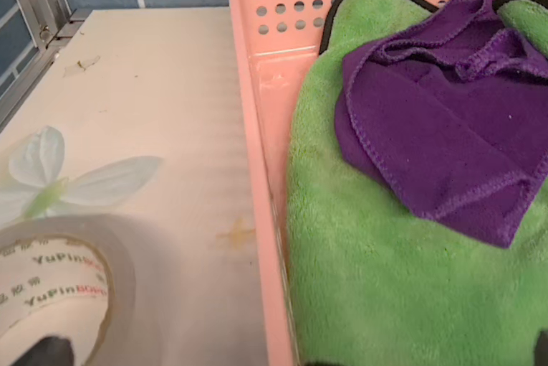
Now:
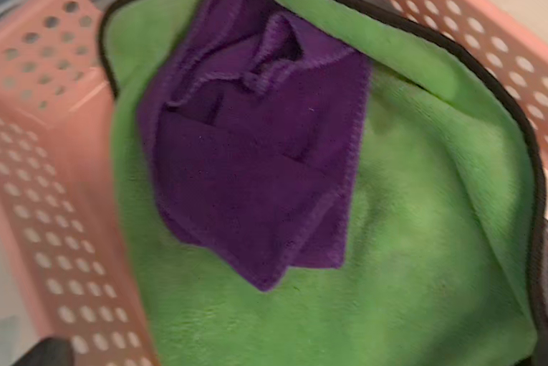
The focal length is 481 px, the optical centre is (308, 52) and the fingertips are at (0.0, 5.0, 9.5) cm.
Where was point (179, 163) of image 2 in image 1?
[372, 98]
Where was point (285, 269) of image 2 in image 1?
[448, 214]
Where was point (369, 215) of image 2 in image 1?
out of view
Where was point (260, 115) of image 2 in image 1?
[457, 102]
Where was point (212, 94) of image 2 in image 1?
[419, 69]
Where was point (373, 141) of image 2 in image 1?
out of view
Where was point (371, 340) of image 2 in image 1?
[523, 328]
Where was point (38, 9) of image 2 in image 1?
out of view
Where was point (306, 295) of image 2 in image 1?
[455, 260]
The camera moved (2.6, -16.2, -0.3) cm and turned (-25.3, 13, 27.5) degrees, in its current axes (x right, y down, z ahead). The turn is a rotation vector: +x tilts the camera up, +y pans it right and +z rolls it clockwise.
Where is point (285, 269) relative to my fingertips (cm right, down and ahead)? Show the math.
In image 1: (448, 214)
Lens distortion: small
Without the rotation = (448, 214) rotated by (25.3, -13, -27.5) degrees = (341, -52)
Disparity in y = -52 - 269 = -321 px
Pixels from centre = -52 - 52 = -104 px
Depth = (focal length · move down - pixels from centre · move ahead) / disparity = (481 · (-16.2) - (-104) · (-0.3)) / (-321) = (-7792.2 - 31.2) / (-321) = -7823.4 / (-321) = 24.4 cm
Right of the camera ≈ -1.2 cm
Down from the camera ≈ 10.2 cm
From the fingertips = (right, down, depth) - fingertips = (-1.2, 10.2, 24.4) - (0.0, 5.0, 9.5) = (-1.2, 5.2, 14.9) cm
Between the fingers? no
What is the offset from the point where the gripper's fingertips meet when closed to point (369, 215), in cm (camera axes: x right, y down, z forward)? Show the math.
In image 1: out of view, so can't triangulate
Depth by eye ≈ 26.6 cm
Right of the camera ≈ 3.4 cm
Down from the camera ≈ 8.4 cm
From the fingertips = (right, down, depth) - fingertips = (3.4, 8.4, 26.6) - (0.0, 5.0, 9.5) = (3.4, 3.4, 17.1) cm
Between the fingers? no
